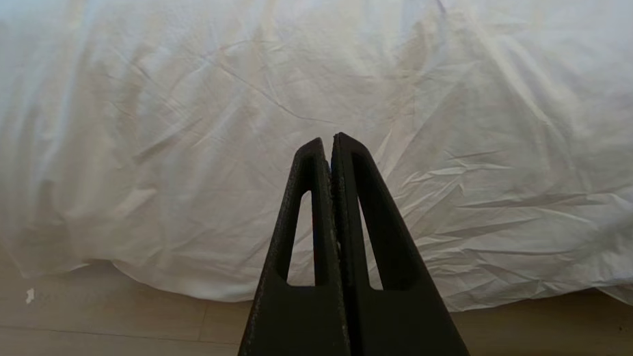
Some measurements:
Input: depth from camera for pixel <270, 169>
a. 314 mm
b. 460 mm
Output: b.
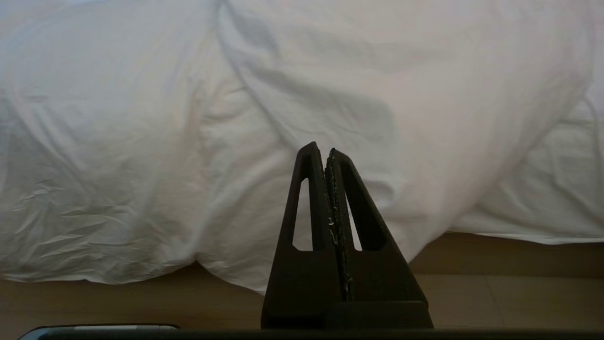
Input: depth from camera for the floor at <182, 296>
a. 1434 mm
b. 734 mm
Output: b.
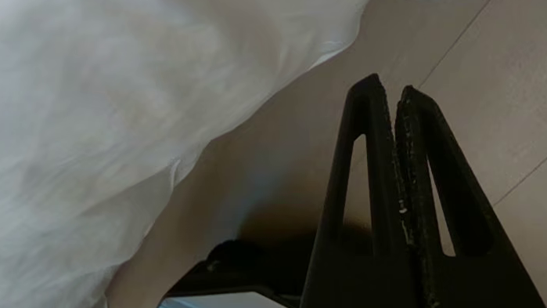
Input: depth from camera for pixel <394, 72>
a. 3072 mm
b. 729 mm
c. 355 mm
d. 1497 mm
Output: b.
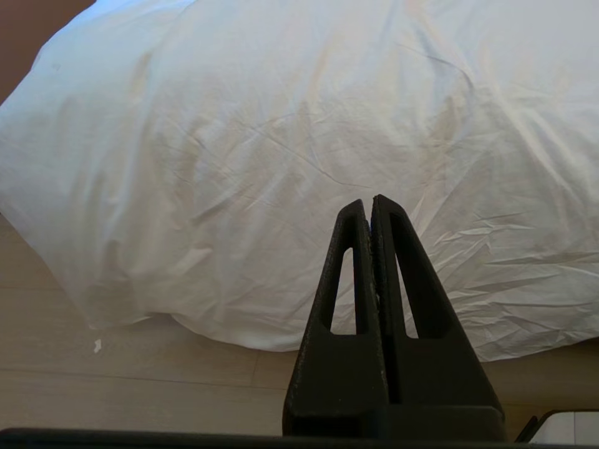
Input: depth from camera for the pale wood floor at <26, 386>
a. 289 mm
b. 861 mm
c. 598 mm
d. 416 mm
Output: b.
